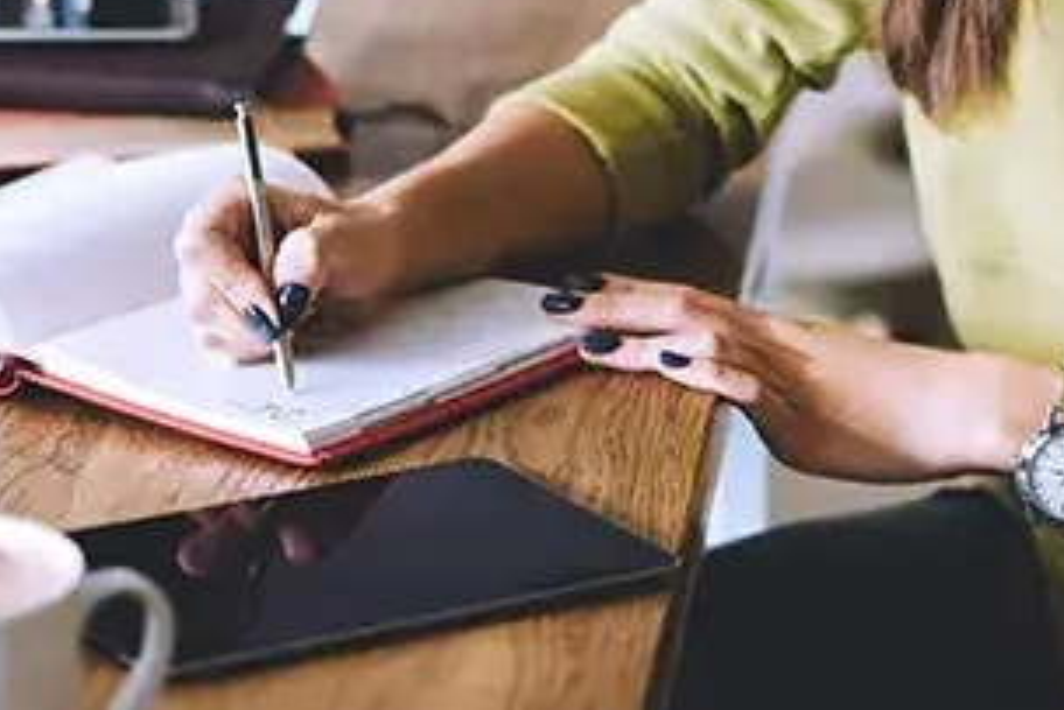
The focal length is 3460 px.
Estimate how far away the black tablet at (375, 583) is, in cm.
111.4
